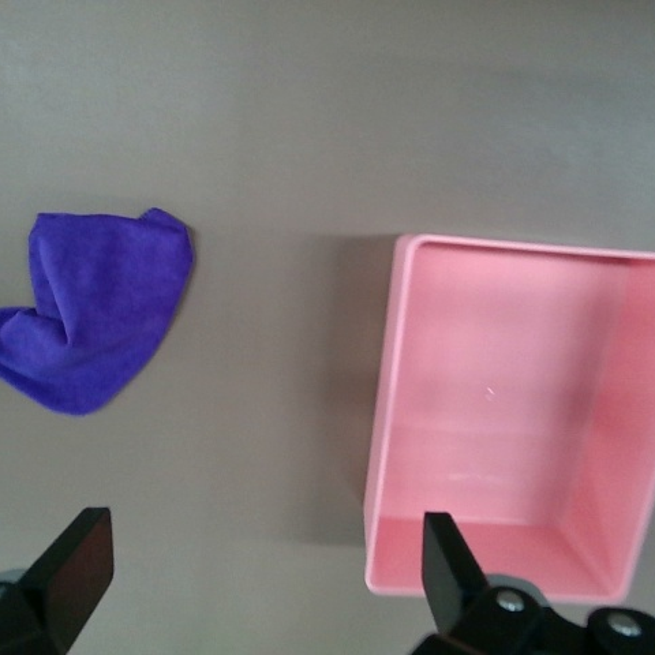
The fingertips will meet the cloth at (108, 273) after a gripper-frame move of 16.1 cm left, 7.4 cm up and 31.1 cm forward.
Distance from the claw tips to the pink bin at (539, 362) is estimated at 42.2 cm.
